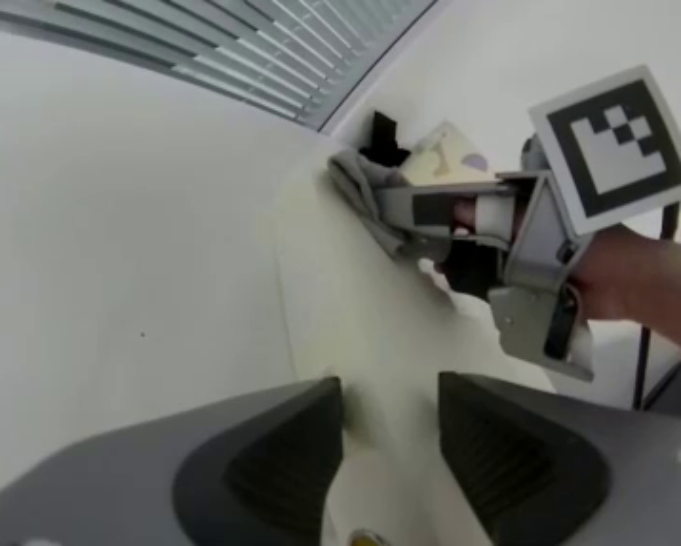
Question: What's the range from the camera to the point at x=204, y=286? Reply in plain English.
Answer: I'd say 146mm.

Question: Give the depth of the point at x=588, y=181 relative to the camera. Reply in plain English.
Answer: 91mm, roughly.

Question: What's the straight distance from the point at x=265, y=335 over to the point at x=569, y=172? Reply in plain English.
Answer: They're about 167mm apart.

